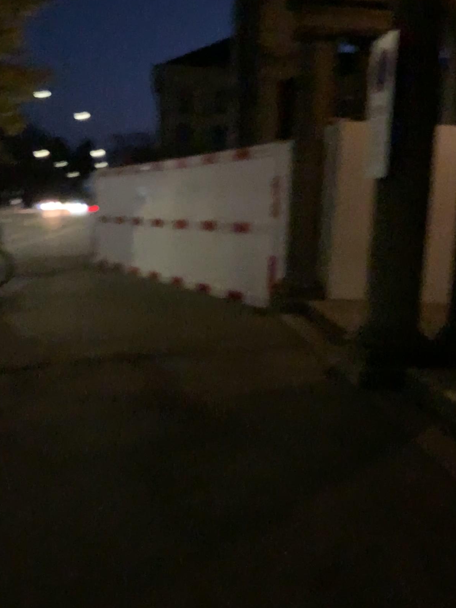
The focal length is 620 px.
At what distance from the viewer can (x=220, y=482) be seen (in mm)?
3089

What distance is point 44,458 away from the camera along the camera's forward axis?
130 inches

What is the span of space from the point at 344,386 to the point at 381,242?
111 cm

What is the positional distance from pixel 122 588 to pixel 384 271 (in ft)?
10.4

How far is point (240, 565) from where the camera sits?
2.37 meters

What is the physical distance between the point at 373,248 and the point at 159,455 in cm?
232

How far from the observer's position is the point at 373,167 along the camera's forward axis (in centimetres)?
462

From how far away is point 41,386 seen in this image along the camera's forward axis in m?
4.61

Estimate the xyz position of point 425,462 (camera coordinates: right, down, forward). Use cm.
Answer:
(106, 85, 339)

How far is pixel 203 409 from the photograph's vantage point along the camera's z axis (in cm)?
416

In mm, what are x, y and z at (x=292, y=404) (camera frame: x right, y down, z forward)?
(443, 690, 4311)

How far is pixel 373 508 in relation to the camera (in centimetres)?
286

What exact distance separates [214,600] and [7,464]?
61.6 inches

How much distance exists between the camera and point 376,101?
179 inches

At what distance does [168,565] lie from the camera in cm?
235

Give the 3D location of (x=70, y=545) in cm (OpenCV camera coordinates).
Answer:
(-63, 96, 247)
